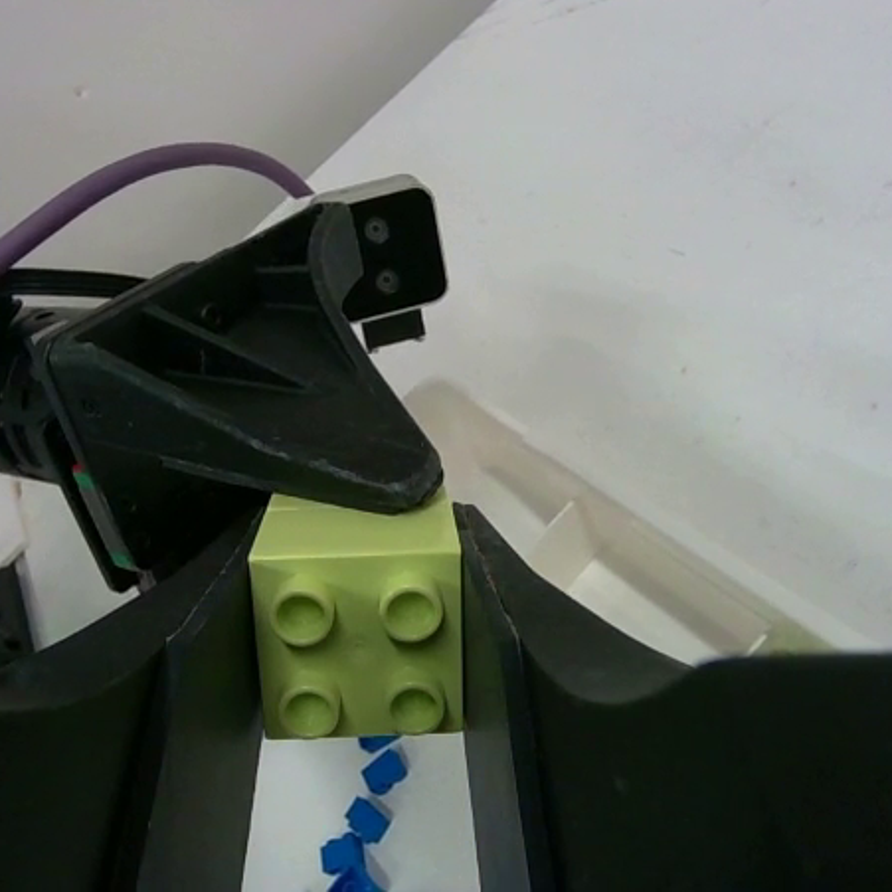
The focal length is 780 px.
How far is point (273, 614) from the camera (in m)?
0.115
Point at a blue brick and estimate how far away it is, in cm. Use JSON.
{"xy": [386, 772], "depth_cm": 31.9}
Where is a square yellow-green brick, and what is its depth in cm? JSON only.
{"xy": [356, 590], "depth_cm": 11.7}
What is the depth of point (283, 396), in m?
0.161
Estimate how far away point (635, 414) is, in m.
0.364
